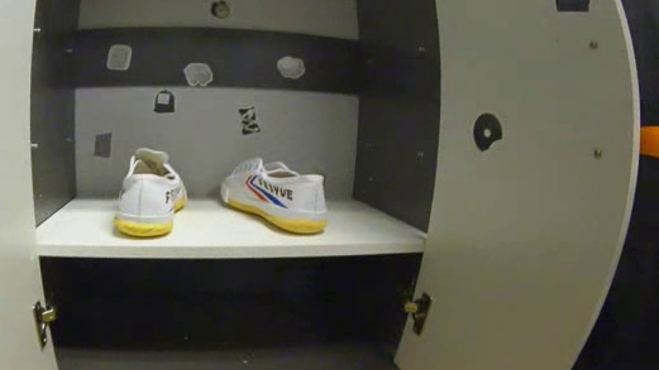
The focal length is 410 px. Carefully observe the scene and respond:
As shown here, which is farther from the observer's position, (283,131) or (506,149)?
(283,131)

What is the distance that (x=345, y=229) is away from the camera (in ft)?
1.706

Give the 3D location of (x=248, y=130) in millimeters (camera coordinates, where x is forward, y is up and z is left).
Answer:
(662, 104, 132)

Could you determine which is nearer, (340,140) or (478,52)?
(478,52)

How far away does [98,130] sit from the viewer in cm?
58.1

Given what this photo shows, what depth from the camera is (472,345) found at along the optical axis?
1.286 feet

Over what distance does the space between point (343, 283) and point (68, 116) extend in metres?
0.573

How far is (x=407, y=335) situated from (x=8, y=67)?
57.3cm

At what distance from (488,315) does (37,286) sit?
1.563ft

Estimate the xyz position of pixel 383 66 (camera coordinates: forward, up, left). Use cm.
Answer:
(62.5, 21.2, -9.8)

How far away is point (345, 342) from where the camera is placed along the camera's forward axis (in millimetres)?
553

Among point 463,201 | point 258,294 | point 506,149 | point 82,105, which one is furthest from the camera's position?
point 258,294

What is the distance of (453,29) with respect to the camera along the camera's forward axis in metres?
0.447

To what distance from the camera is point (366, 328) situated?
601mm

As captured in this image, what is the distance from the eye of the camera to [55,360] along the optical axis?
0.346 m

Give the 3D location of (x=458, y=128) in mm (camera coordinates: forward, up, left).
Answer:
(456, 75, -155)

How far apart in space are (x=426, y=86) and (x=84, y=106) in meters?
0.534

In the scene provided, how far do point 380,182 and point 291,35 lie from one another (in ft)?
1.040

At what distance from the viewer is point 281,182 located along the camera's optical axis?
483 mm

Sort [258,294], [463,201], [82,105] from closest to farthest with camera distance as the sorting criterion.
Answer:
[463,201] → [82,105] → [258,294]

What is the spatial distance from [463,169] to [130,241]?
1.247ft

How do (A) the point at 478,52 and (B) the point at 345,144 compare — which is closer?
(A) the point at 478,52

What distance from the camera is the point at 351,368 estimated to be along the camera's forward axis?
19.27 inches
